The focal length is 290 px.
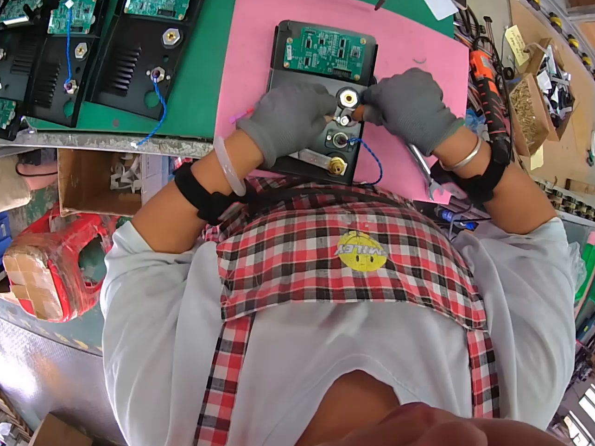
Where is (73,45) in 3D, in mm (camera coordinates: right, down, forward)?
(-304, -244, 241)

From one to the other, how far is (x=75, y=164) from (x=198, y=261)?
694mm

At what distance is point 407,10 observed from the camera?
33.1cm

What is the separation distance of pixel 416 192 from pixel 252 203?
0.254m

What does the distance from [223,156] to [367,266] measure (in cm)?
17.7

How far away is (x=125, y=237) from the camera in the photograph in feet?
0.858

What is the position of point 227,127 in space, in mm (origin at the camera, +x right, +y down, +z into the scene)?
(-87, -122, 339)

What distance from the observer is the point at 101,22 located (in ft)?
0.791

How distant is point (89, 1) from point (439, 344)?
0.540 meters

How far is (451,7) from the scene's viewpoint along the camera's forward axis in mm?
332

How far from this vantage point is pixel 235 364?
174mm

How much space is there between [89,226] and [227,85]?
831 millimetres

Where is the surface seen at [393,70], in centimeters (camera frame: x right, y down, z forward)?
(14.6, -21.8, 35.6)

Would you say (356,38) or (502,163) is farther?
(356,38)

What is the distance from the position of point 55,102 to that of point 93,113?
0.245 feet

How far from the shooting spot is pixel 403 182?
1.321ft

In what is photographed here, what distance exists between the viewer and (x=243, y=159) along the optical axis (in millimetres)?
278

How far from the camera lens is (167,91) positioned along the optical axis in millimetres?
299

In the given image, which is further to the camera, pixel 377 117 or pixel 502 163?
pixel 377 117

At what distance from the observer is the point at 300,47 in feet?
0.972
